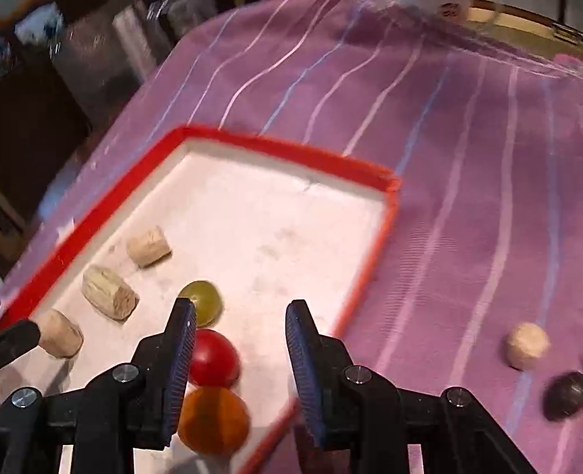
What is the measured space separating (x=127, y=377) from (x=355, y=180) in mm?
199

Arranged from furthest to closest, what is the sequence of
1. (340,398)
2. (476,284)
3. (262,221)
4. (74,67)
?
(74,67), (262,221), (476,284), (340,398)

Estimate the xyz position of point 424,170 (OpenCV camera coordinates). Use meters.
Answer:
(0.104, -0.049, 0.246)

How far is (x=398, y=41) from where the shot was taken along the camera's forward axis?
0.355 metres

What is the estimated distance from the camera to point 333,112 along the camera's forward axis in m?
0.284

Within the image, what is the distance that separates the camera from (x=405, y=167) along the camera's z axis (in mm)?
250

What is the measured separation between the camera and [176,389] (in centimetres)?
7.6

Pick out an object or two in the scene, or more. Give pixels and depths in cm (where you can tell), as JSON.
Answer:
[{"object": "dark grape", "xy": [569, 395]}, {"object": "tomato", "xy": [215, 358], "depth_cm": 16.2}]

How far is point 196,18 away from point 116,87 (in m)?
0.274

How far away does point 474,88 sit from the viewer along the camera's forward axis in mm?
308

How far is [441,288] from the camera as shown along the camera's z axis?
0.623 ft

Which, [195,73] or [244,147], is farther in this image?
[195,73]

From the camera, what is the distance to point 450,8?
31.0 centimetres

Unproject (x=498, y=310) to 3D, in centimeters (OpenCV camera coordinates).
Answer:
(12.5, 4.4, 17.4)

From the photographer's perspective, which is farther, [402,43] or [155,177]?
[402,43]

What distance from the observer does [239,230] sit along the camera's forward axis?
0.242 meters

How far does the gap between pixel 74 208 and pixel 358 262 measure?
0.898 feet

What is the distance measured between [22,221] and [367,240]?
1278 mm
